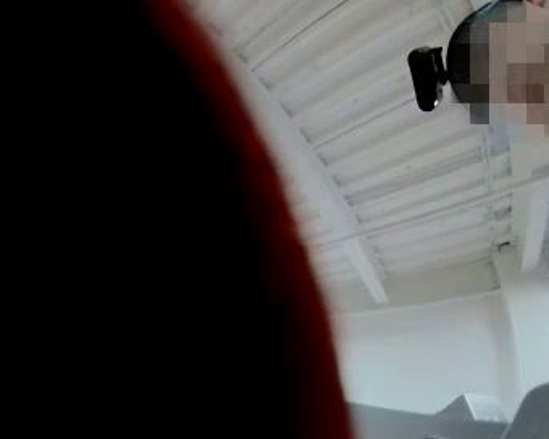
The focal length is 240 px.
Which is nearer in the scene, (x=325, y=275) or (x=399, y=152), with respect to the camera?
(x=399, y=152)

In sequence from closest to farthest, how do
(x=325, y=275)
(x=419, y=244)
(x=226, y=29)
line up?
(x=226, y=29)
(x=419, y=244)
(x=325, y=275)

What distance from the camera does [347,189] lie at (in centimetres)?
218.2

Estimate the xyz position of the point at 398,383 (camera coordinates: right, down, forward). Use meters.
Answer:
(1.384, 1.620, 2.211)

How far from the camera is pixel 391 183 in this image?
205.5cm

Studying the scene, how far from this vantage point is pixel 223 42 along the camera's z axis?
57.95 inches

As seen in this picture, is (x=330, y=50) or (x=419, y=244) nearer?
(x=330, y=50)

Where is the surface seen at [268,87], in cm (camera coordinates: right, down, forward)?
(-0.7, -92.7, 168.0)

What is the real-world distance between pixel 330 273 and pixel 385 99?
6.785 feet

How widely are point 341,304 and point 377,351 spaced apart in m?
0.794

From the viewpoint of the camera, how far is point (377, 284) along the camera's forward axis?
8.538ft

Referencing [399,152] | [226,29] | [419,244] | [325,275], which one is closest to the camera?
[226,29]

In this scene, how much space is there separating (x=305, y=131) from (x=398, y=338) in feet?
7.725

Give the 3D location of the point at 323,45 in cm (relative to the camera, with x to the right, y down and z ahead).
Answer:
(35.3, -107.9, 144.3)

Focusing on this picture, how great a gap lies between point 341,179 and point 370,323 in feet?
5.966

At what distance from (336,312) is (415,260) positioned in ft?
3.936

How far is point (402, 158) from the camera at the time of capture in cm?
188.2

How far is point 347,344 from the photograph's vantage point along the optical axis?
9.194ft

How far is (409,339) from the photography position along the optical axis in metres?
2.468

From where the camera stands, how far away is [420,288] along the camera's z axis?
9.021 feet

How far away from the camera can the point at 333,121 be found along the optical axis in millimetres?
1800

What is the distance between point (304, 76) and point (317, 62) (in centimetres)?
12.8
